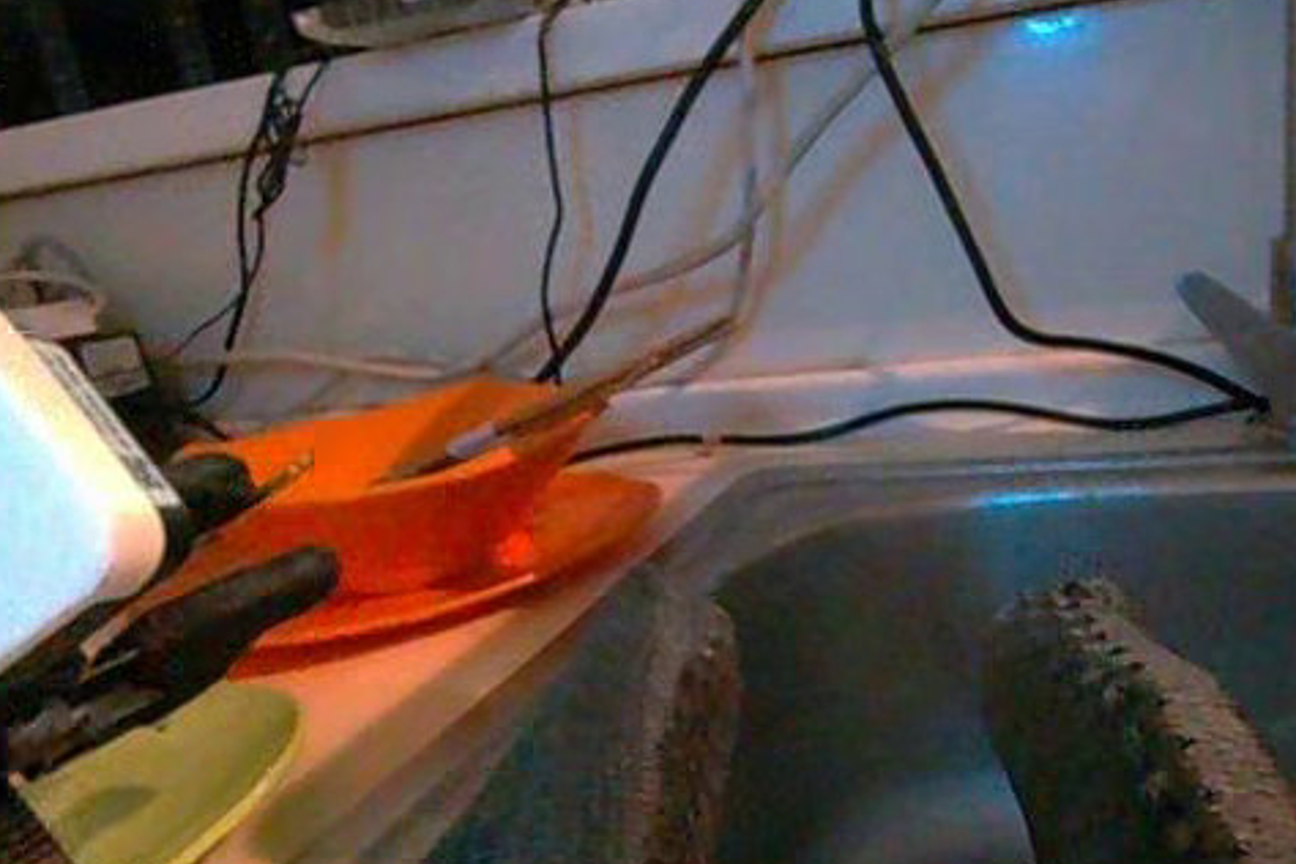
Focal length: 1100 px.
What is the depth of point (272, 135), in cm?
62.0
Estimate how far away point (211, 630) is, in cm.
26.4
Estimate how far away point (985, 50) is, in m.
0.505
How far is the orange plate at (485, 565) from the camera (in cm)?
48.3
